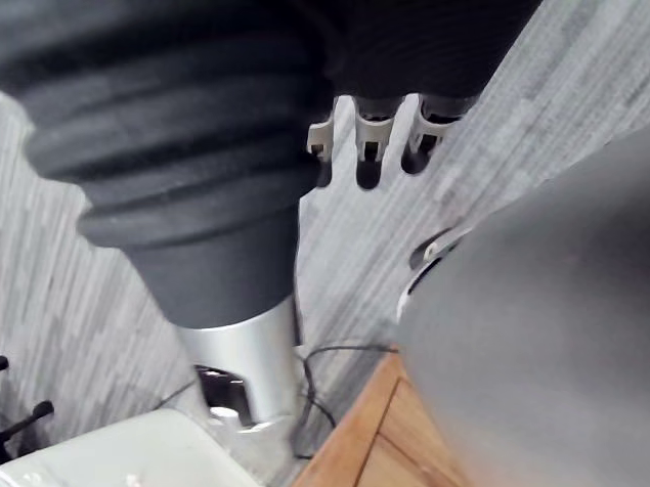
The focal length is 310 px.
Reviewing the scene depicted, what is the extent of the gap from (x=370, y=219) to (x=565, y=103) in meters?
0.360

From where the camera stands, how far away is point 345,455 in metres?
0.308

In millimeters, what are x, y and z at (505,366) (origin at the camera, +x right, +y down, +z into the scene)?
(72, 49, 124)

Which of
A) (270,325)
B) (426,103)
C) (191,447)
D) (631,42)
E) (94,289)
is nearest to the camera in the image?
(270,325)

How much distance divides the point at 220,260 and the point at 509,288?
12.1cm

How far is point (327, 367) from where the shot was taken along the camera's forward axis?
2.261 feet

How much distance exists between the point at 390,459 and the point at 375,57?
0.377 metres

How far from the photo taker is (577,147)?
50.4 centimetres

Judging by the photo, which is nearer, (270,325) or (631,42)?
(270,325)

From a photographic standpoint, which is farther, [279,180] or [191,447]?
[191,447]

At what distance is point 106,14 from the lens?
0.039 m

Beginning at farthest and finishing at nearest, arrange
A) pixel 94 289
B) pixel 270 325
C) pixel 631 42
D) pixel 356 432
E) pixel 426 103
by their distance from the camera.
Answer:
pixel 94 289 → pixel 631 42 → pixel 356 432 → pixel 426 103 → pixel 270 325

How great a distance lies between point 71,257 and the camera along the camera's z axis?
1089 mm

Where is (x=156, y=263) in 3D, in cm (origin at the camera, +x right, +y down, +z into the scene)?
(-3.3, 0.4, 5.9)

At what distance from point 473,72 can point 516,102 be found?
554 millimetres

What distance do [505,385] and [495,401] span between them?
0.010 m

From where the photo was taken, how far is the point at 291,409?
86 mm

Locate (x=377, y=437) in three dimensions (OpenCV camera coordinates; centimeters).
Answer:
(5.9, 21.9, 34.4)

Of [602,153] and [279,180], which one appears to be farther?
[602,153]

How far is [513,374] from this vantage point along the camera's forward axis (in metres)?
0.120

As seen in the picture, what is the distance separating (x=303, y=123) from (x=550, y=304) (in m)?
0.107

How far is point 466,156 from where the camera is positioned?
1.849ft

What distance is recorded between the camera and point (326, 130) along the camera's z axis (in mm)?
163
